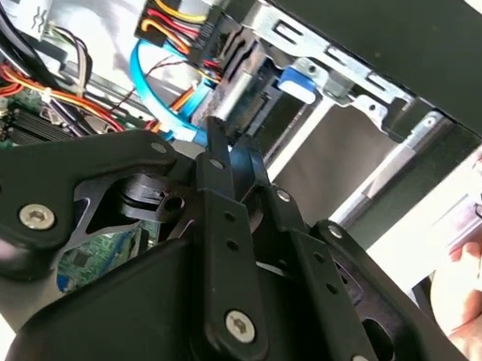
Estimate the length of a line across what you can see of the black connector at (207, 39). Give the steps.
Actual span ≈ 2.3 cm
Edges: (194, 65), (222, 10)
Span in pixels = √((222 − 194)² + (65 − 10)²) = 62 px
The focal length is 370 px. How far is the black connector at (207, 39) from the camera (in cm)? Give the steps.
Depth = focal length × actual span / span in pixels = 370 × 2.3 / 62 = 13.7 cm
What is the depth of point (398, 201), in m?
0.182
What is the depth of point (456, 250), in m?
0.435
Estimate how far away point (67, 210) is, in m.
0.076
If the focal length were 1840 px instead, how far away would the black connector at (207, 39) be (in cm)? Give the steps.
Depth = focal length × actual span / span in pixels = 1840 × 2.3 / 62 = 68.3 cm
